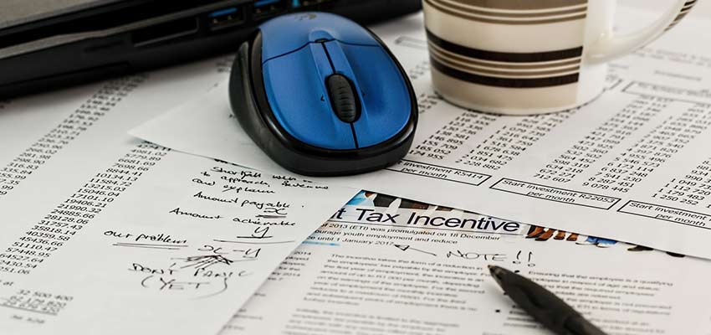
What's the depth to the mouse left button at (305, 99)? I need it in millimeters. around 481 mm
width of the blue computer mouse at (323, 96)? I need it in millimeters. around 56 mm
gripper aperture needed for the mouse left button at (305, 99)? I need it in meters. around 0.025 m
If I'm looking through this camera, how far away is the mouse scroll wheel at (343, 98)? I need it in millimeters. around 479 mm
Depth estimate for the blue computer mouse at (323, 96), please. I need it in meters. around 0.480 m
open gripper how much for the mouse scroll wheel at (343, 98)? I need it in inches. around 0.4 in
